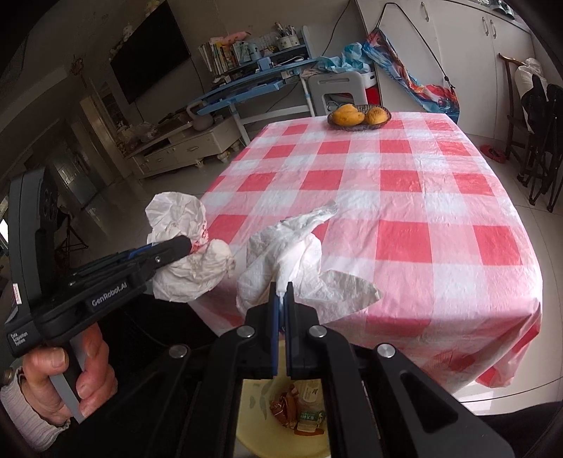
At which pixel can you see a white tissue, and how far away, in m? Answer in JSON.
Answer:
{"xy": [285, 254], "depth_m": 0.125}

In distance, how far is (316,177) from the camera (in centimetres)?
31.3

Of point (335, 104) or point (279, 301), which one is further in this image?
point (335, 104)

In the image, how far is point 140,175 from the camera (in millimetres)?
2252

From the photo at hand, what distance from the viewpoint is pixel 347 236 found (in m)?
0.22

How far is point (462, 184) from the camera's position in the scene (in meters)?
0.21

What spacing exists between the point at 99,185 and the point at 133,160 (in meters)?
2.08

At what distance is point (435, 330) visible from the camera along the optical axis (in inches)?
5.53

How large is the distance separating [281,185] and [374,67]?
111.8cm

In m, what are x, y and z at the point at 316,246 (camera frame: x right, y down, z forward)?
(0.022, 0.006, 0.136)

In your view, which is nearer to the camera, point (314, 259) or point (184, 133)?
point (314, 259)

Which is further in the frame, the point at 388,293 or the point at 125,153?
the point at 125,153

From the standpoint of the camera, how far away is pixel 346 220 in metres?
0.23

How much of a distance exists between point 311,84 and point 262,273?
1.32 m

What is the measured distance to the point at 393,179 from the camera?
25.8 centimetres

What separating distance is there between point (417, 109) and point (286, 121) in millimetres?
947

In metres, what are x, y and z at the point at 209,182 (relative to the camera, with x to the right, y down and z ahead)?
(-0.520, -0.392, 1.473)

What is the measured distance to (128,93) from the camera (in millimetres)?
1622
